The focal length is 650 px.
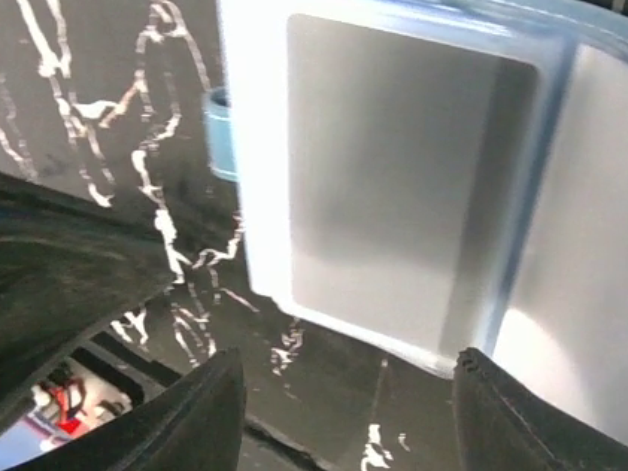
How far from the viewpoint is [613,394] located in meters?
0.137

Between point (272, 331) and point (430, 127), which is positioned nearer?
point (430, 127)

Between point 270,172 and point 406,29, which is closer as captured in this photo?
point 406,29

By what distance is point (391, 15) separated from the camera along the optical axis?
0.128m

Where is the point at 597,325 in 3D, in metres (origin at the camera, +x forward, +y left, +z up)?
(0.134, -0.061, -0.019)

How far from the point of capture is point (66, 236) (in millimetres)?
134

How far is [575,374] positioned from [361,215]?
0.206 feet

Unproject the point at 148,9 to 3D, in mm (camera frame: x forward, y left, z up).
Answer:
(185, 45, 62)

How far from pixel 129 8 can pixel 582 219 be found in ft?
0.449

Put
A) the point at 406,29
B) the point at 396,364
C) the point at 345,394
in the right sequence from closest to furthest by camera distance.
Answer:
1. the point at 406,29
2. the point at 396,364
3. the point at 345,394

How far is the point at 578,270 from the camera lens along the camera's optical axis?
134 mm

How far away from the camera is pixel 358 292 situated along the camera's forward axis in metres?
0.173

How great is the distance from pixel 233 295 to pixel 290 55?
11.6cm

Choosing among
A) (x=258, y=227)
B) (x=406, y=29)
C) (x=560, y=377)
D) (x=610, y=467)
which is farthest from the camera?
(x=258, y=227)

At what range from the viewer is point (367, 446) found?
0.244 meters

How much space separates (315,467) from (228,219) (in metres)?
0.129

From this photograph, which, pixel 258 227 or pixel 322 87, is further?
pixel 258 227

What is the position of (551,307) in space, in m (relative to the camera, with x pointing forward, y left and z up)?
(0.145, -0.055, -0.017)

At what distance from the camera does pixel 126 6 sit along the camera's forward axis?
0.623 feet

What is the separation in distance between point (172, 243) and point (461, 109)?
0.142 metres

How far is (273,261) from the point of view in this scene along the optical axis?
18.5 centimetres

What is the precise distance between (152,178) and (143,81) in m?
0.038

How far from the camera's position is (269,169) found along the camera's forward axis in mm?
166
